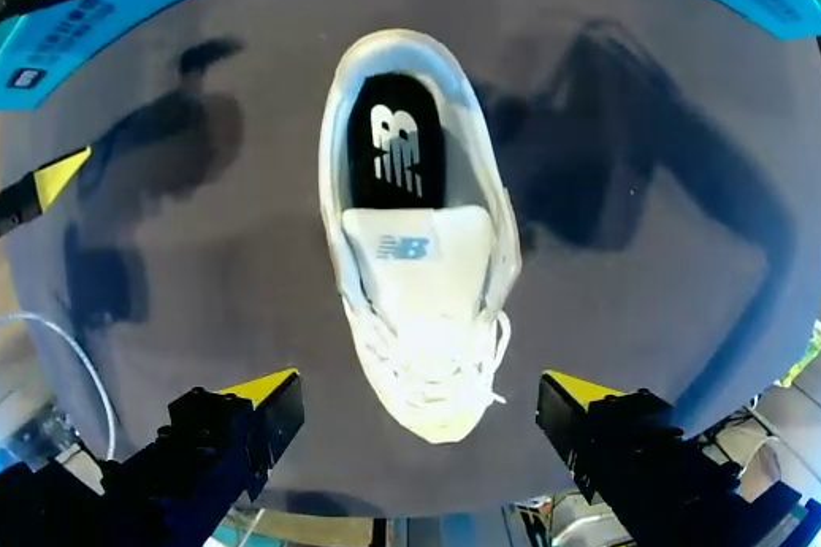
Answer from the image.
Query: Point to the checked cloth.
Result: Not in frame
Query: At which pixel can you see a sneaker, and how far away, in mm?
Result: <416, 278>, 152 mm
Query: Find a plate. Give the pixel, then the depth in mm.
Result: Plate not visible
